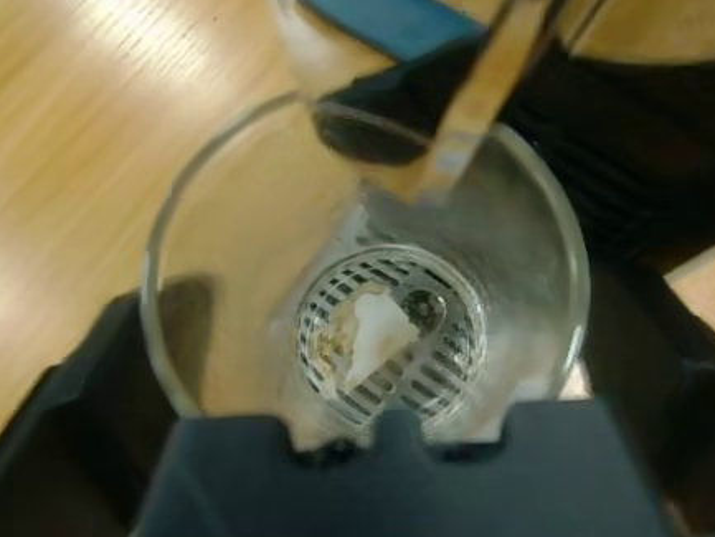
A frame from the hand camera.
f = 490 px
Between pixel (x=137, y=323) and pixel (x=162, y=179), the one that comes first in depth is pixel (x=137, y=323).
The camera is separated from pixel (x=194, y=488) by 0.05 m.
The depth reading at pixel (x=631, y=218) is 0.08 m.
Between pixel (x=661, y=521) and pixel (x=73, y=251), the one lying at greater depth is pixel (x=73, y=251).
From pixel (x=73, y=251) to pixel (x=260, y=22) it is 0.13 m.
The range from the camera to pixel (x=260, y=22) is 0.23 m.
